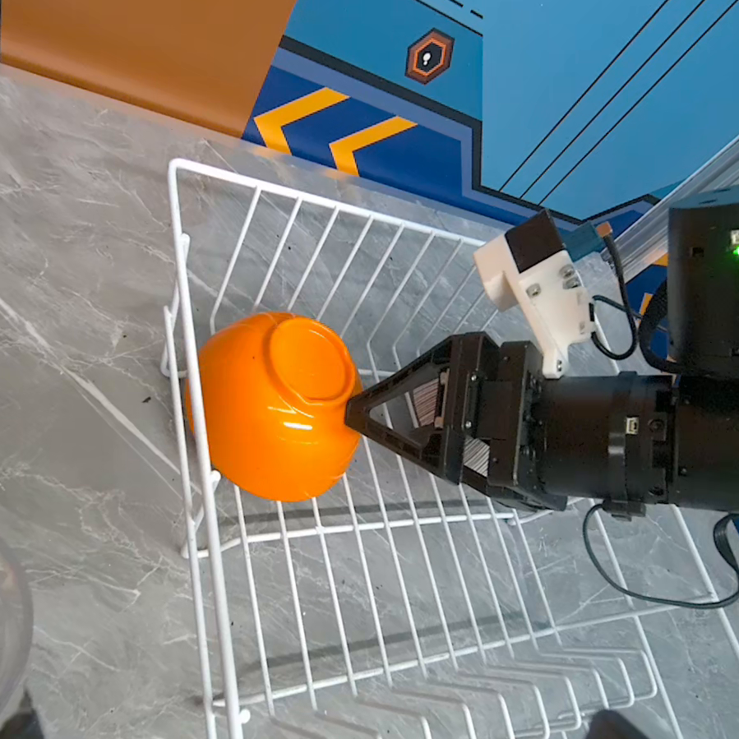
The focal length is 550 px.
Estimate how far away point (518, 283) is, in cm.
29.5
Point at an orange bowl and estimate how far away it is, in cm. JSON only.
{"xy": [281, 381], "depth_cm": 29.2}
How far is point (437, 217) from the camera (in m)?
0.61
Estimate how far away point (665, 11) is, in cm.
51.6
